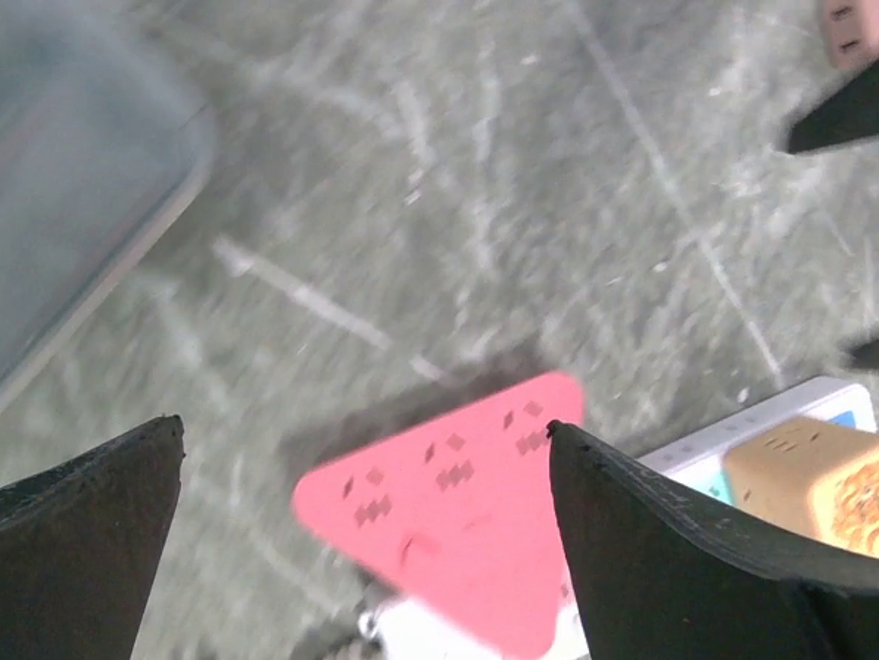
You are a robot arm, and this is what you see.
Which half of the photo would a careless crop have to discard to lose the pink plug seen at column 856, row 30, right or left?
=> Right
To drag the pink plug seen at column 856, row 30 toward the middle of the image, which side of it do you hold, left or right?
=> Left
